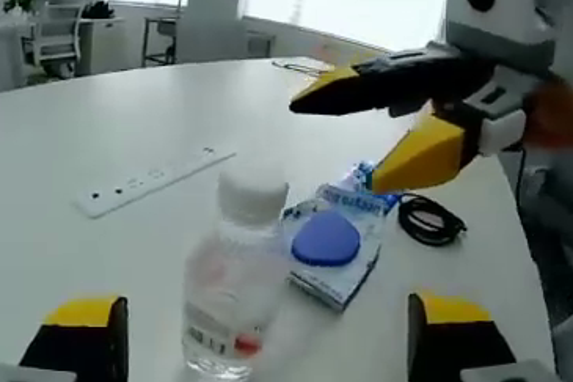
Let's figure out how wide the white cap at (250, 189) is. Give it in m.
0.030 m
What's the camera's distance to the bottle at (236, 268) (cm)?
15.0 cm
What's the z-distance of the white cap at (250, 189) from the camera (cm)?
14.1 cm
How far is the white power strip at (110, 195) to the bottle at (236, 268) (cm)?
30.7 cm
